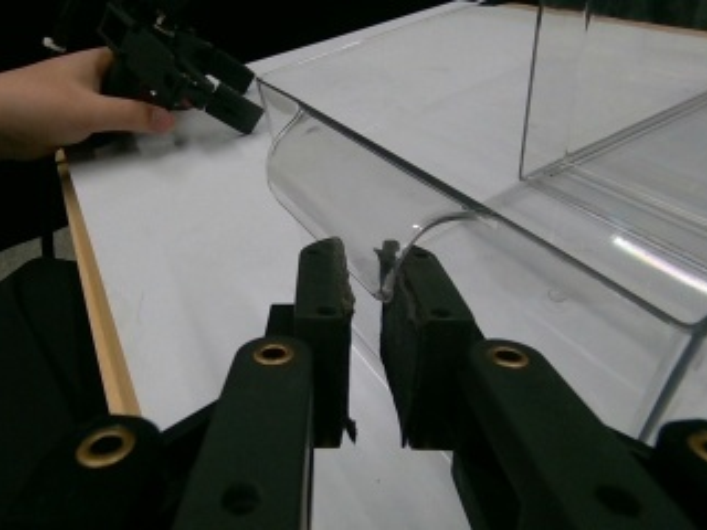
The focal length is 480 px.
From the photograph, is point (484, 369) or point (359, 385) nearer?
point (484, 369)

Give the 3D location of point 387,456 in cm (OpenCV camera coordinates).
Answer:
(1.1, 6.3, 16.0)

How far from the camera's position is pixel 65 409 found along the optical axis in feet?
0.807

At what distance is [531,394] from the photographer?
0.066m

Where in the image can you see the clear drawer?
(376, 208)

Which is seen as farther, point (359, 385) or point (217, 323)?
point (217, 323)

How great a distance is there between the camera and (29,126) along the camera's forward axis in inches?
12.78

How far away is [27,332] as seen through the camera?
0.937 feet

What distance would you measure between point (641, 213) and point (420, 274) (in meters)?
0.201

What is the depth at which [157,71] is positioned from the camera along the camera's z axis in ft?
1.051

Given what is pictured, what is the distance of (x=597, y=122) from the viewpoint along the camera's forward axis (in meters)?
0.272

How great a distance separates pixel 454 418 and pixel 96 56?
389mm

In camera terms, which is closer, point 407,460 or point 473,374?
point 473,374

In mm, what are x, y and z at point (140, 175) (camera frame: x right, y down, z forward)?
(-155, -65, 340)

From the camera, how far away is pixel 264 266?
244 millimetres

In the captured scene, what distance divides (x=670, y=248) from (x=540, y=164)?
0.265 ft

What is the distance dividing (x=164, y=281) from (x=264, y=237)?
58mm

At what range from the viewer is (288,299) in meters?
0.223
